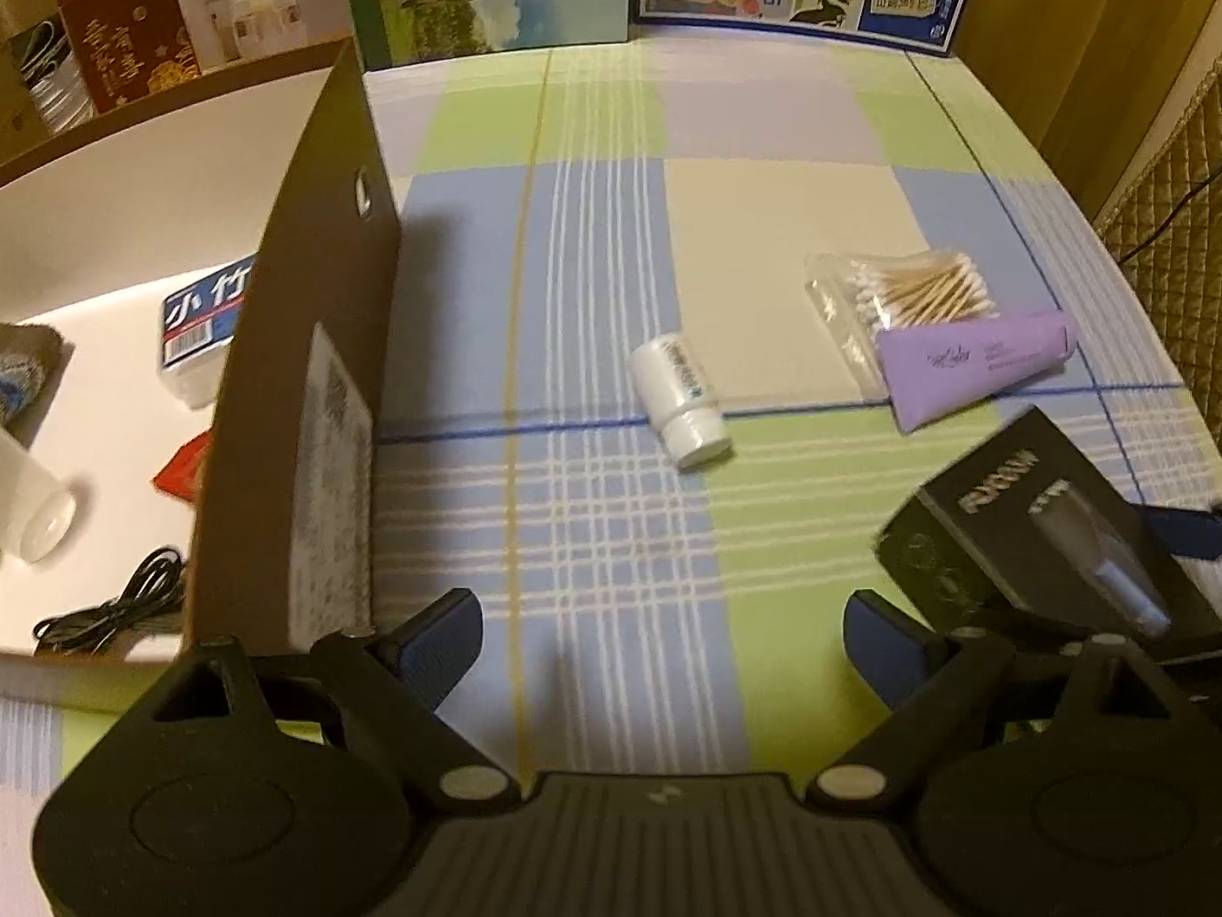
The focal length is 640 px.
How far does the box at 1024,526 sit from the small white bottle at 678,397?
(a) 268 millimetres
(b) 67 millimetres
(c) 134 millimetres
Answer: c
